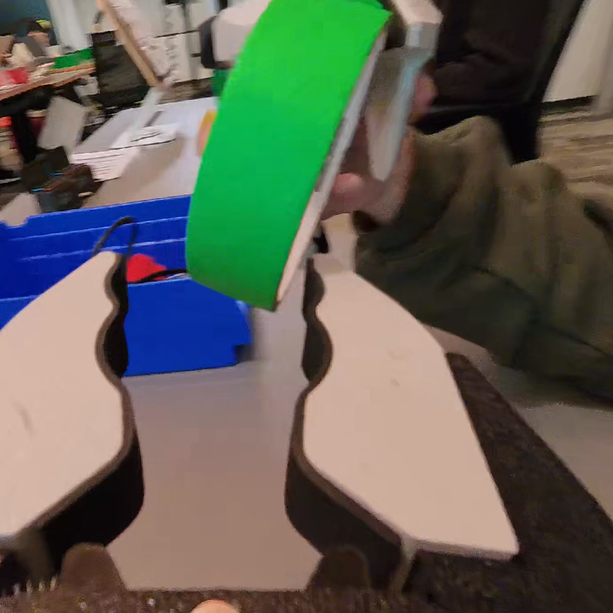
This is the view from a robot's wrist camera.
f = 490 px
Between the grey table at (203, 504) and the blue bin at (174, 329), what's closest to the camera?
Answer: The grey table is closer.
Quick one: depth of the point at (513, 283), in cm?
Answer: Maybe 31.5 centimeters.
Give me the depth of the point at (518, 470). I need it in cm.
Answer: It's about 7.7 centimeters away.
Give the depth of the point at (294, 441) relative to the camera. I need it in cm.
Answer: Maybe 7.6 centimeters.
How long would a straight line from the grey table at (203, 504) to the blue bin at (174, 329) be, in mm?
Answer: approx 147 millimeters
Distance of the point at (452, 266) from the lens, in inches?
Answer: That's 12.2 inches.
